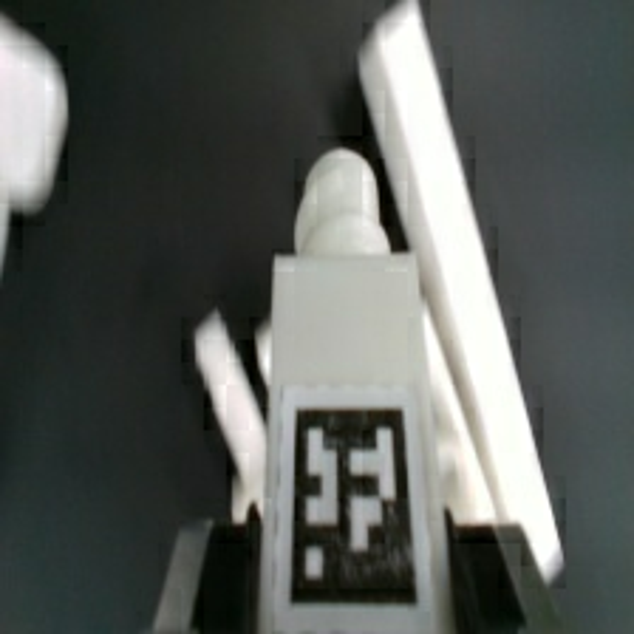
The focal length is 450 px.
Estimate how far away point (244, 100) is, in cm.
21.1
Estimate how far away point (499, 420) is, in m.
0.204
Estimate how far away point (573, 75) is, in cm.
24.0
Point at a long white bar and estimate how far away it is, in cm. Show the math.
Pixel: (445, 284)
Opposite edges: (429, 303), (494, 286)
Size in the image = sqrt((494 - 429)**2 + (303 - 286)**2) = 67 px
Real size ~ 2.9 cm
Depth = focal length * real size / size in the image = 450 * 2.9 / 67 = 19.5 cm
